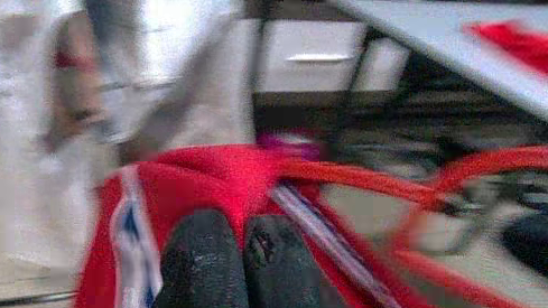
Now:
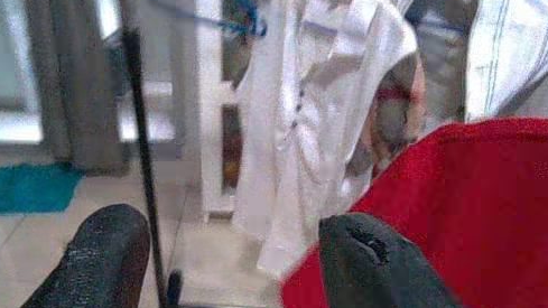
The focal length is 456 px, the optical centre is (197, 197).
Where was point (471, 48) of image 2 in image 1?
[146, 11]
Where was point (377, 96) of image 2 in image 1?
[55, 65]
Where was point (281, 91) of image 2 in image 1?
out of view
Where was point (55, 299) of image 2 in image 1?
on the gripper
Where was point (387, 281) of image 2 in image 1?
on the gripper
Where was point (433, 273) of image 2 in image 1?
on the gripper
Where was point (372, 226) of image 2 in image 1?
on the gripper
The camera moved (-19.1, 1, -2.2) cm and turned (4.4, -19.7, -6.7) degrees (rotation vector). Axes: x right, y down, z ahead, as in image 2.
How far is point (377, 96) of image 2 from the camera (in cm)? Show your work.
In image 1: (55, 65)
Lens distortion: small
Corrected for the turn = (55, 65) rotated by (-4.4, 19.7, 6.7) degrees = (230, 101)
Shift in x = 230 - 377 = -147 px
Pixels from centre = 230 - 197 = 33 px
Depth = (focal length · move right - pixels from centre · move ahead) / shift = (456 · (-19.1) - 33 · (-2.2)) / (-147) = (-8709.6 - (-72.6)) / (-147) = -8637 / (-147) = 58.8 cm
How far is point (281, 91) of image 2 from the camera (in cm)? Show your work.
In image 1: out of view, so can't triangulate
Estimated depth ≈ 72.3 cm
